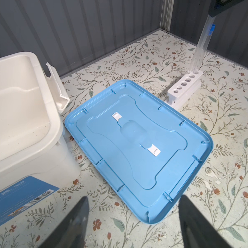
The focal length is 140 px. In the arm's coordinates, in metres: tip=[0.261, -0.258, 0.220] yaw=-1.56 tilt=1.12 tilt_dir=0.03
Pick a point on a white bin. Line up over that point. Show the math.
White bin: pixel (5, 163)
Going straight down, the gripper lands at: (137, 226)
Gap right in the image ≈ -0.139 m
Gap up in the image ≈ 0.044 m
Image right, in the arm's axes = (cos(yaw), sin(yaw)) = (cos(-1.56), sin(-1.56)) = (0.011, -1.000)
Image up, in the arm's axes = (-sin(yaw), cos(yaw)) = (1.000, 0.011)
Move = gap right · image right + gap up · image up = -0.139 · (0.011, -1.000) + 0.044 · (1.000, 0.011) = (0.042, 0.139) m
New position = tip + move = (0.261, -0.258) + (0.042, 0.139) = (0.303, -0.119) m
Distance to move = √(0.042² + 0.139²) = 0.145 m
Lined up before moving (within 0.02 m)? 0.145 ≥ 0.02, so no
